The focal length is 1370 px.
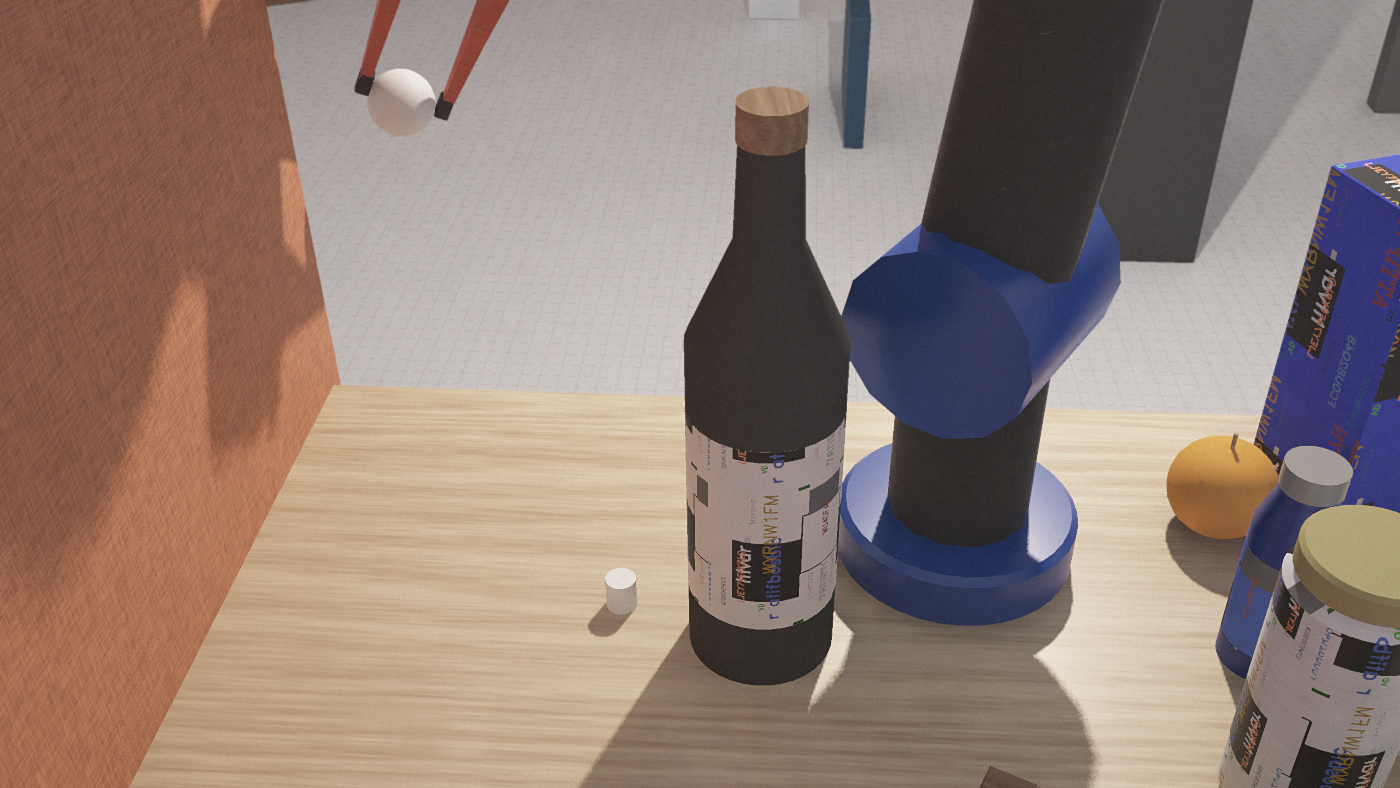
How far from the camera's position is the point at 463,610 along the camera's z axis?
0.744 m

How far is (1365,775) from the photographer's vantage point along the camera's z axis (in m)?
0.579

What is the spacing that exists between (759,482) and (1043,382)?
149mm

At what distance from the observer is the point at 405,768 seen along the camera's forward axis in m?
0.656

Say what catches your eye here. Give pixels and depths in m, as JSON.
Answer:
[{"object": "ball", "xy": [401, 103], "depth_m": 0.856}, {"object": "cap", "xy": [621, 591], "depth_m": 0.731}]

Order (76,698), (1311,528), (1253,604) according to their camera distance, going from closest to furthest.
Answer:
1. (1311,528)
2. (76,698)
3. (1253,604)

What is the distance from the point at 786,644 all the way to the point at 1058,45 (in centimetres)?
31.3

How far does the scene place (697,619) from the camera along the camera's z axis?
2.290ft

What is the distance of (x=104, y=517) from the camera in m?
0.617

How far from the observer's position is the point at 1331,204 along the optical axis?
2.369ft

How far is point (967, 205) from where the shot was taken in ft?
2.034

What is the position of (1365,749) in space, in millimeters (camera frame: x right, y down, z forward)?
(277, 148, 568)

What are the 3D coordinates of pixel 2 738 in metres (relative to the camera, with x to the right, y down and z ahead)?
(-0.276, 0.136, 0.541)

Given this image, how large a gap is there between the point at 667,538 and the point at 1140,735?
0.277 metres

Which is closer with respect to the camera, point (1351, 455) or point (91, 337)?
point (91, 337)

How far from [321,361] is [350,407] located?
1.39 inches

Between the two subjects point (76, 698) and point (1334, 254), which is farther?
point (1334, 254)

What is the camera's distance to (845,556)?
75.9 centimetres
